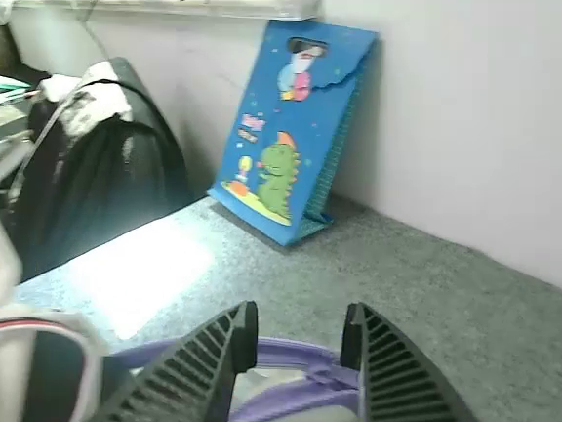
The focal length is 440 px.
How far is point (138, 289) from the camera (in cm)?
51.3
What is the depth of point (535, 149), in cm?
41.8
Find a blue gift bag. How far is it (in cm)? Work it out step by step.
Position in the image: (275, 176)
Endpoints: (263, 231), (314, 22)
Size in pixels = sqrt((314 - 263)**2 + (231 - 22)**2) = 215 px
Actual size ~ 27.1 cm
Distance from the camera = focal length * actual size / size in pixels = 440 * 27.1 / 215 = 55.5 cm
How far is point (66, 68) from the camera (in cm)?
142.6
